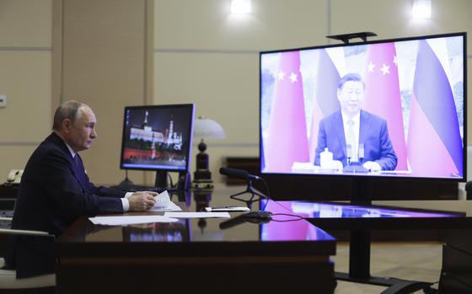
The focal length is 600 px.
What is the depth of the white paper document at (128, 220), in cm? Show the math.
Edge pixels: (90, 221), (179, 219)
Actual size across the view ≈ 30.8 cm
Apparent size = √((179 - 90)² + (221 - 219)²) = 89 px
Depth = focal length × actual size / apparent size = 600 × 30.8 / 89 = 207.6 cm
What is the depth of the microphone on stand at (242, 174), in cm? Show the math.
Edge pixels: (219, 169), (260, 178)
Actual size across the view ≈ 21.6 cm
Apparent size = √((260 - 219)² + (178 - 169)²) = 42 px
Depth = focal length × actual size / apparent size = 600 × 21.6 / 42 = 308.6 cm
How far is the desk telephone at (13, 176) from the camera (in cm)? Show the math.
Edge pixels: (6, 182), (23, 170)
Actual size across the view ≈ 12.9 cm
Apparent size = √((23 - 6)² + (182 - 170)²) = 21 px
Depth = focal length × actual size / apparent size = 600 × 12.9 / 21 = 368.6 cm
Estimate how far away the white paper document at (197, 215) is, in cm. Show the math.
Edge pixels: (163, 214), (230, 215)
Actual size across the view ≈ 24.9 cm
Apparent size = √((230 - 163)² + (215 - 214)²) = 67 px
Depth = focal length × actual size / apparent size = 600 × 24.9 / 67 = 223.0 cm
